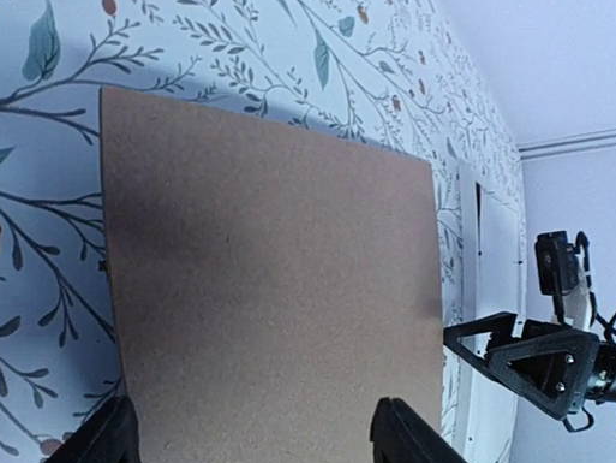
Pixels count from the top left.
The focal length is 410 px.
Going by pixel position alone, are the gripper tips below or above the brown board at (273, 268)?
below
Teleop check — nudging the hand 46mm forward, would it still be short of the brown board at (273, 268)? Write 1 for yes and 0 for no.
1
